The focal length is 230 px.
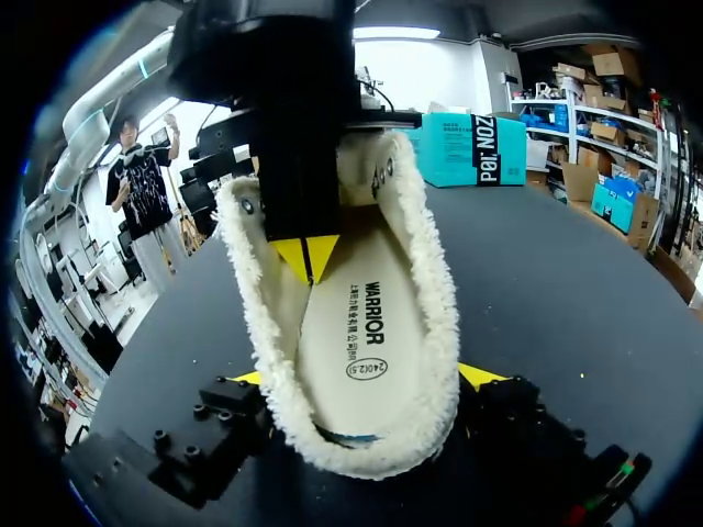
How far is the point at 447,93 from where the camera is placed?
95.58 inches

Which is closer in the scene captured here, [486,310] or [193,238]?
[486,310]

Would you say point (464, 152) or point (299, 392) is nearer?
point (299, 392)

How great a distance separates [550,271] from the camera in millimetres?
157

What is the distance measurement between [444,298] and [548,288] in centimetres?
13.3

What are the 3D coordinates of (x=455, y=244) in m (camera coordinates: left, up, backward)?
(-0.088, 0.035, -0.215)

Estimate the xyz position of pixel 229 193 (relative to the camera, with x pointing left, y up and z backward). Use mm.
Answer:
(77, 48, -106)

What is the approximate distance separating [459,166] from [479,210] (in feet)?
0.458

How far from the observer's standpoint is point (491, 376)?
8.0cm

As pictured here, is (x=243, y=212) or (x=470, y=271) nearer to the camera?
(x=243, y=212)

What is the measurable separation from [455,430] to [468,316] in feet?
0.261

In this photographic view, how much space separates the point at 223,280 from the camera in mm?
227

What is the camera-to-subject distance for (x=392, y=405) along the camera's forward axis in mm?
72

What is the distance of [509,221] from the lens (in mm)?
250

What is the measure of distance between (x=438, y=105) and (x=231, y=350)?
361.4 cm

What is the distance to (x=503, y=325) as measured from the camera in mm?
125

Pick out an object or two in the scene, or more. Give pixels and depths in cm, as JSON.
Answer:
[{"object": "shoe", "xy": [364, 329], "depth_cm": 10.9}]

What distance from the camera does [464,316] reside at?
0.137 metres
